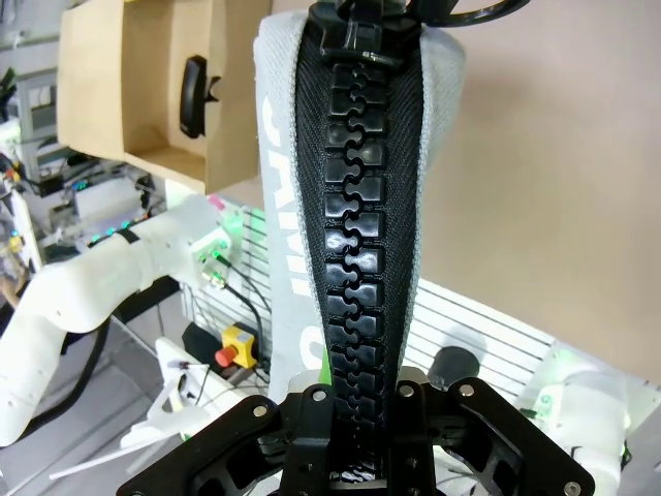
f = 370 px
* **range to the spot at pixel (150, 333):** 3.25 m
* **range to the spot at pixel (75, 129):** 0.48 m
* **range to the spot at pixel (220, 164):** 0.40 m
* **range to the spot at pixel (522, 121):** 0.28 m
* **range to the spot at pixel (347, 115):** 0.08 m
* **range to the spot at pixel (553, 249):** 0.31 m
